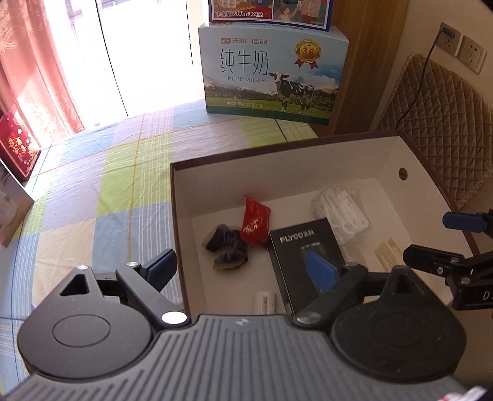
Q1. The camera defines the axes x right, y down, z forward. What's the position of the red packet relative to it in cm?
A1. [1.8, 3.1, 29.6]

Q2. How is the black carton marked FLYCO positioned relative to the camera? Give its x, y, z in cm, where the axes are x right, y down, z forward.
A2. [6.4, 5.6, 26.8]

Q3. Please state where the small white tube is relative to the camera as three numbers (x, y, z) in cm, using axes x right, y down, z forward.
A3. [2.7, 12.2, 24.3]

